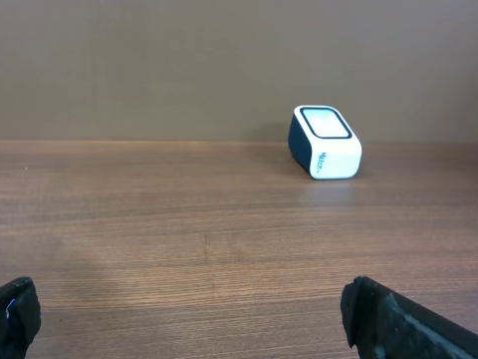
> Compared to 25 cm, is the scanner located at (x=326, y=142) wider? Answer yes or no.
No.
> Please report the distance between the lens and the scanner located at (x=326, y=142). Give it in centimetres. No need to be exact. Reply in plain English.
The scanner located at (x=326, y=142) lies at roughly 51 cm from the camera.
